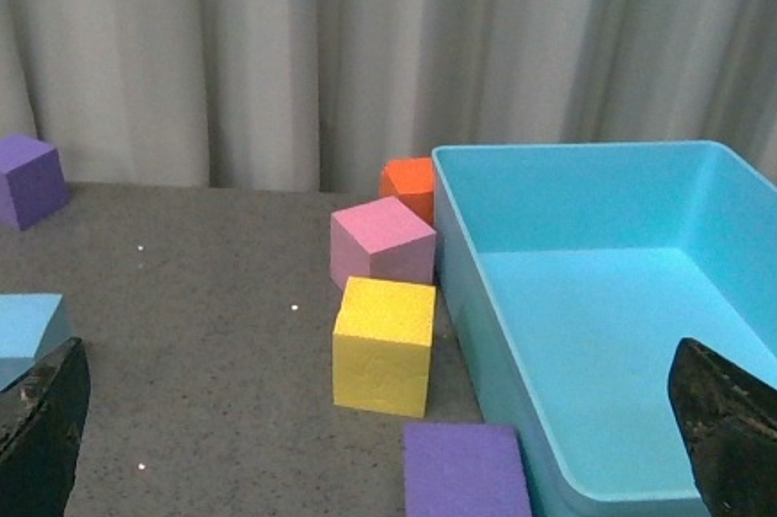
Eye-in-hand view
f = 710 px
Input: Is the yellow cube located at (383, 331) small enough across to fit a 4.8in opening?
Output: Yes.
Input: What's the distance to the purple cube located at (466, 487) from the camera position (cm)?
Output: 34.1cm.
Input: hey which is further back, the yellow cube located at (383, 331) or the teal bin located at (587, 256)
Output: The teal bin.
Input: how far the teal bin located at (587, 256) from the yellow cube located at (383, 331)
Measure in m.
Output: 0.261m.
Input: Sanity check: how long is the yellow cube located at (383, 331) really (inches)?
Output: 3.3in.
